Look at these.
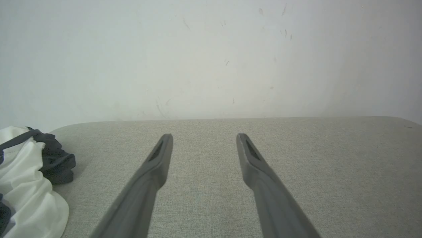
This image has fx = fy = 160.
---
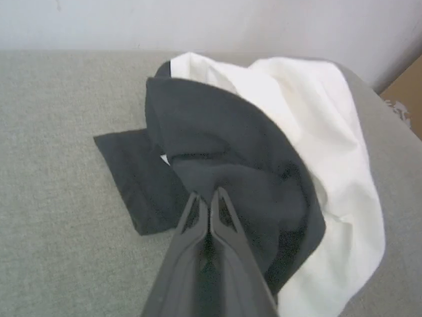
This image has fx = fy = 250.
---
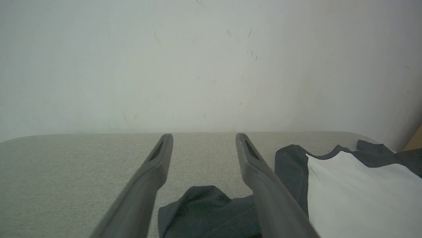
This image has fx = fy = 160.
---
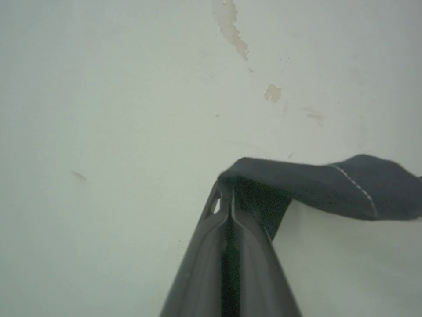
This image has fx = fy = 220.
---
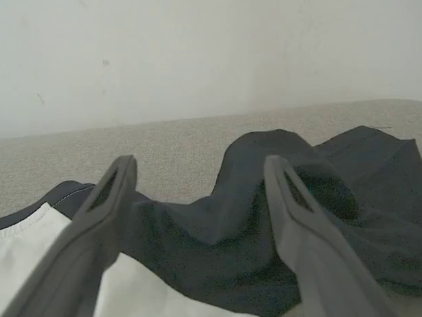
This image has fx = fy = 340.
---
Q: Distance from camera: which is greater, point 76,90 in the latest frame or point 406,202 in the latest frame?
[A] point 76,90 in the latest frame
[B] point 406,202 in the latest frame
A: A
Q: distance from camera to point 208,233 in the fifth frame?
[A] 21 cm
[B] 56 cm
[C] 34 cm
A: A
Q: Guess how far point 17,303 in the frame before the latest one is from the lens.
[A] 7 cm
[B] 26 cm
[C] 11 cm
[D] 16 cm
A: D
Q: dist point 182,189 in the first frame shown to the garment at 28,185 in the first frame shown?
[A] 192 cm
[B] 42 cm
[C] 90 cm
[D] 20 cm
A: D
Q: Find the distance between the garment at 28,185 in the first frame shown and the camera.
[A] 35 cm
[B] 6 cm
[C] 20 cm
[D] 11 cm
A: C
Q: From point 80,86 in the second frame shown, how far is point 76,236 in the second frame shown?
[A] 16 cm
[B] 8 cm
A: A
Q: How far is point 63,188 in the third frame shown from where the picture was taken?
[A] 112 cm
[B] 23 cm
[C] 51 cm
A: B
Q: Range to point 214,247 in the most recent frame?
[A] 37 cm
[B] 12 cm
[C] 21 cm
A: C
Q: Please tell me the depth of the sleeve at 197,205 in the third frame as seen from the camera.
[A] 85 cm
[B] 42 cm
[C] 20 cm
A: C
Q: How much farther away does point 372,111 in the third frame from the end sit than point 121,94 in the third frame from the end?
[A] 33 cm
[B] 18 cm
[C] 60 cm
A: B
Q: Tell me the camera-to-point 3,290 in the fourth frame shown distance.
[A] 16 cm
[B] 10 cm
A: A
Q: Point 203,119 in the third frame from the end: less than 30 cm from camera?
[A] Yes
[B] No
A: B
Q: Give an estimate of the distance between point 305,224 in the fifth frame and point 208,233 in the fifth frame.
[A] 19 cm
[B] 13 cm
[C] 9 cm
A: B
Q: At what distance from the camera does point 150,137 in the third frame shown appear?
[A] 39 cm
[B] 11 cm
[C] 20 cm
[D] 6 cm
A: A
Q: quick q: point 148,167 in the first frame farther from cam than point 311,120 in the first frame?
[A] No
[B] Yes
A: A
